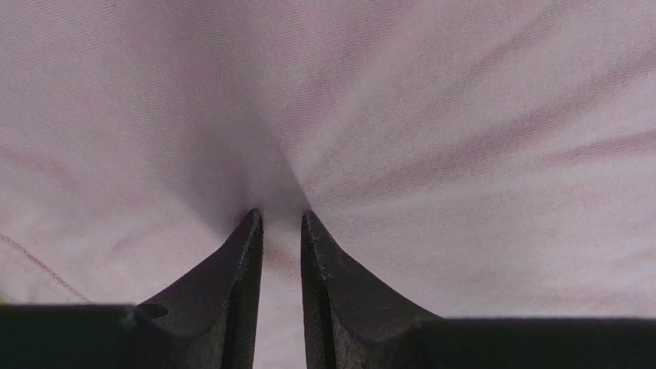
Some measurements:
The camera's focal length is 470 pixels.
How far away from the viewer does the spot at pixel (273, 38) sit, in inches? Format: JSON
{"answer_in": 4.3}

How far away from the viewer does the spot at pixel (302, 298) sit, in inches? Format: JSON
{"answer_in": 6.9}

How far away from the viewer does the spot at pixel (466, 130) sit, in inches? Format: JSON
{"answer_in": 5.1}

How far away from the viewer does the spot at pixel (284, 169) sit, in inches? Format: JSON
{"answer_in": 5.3}

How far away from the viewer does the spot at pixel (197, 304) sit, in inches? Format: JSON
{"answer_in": 3.0}

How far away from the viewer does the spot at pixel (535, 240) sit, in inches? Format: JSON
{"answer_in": 6.2}

